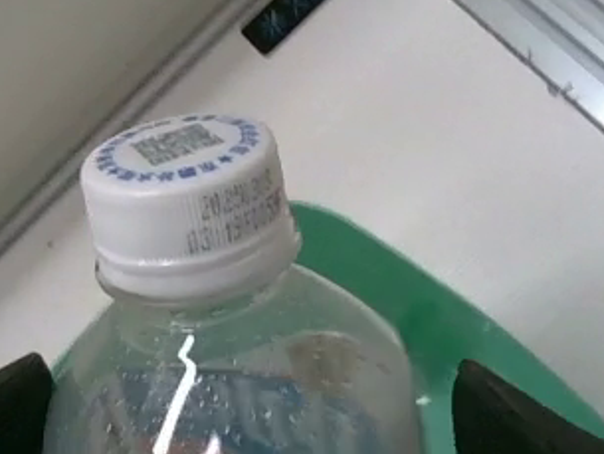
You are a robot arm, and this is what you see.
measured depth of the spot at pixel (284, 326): 13.4 cm
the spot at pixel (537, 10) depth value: 52.5 cm
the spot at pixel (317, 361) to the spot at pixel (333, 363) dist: 0.3 cm
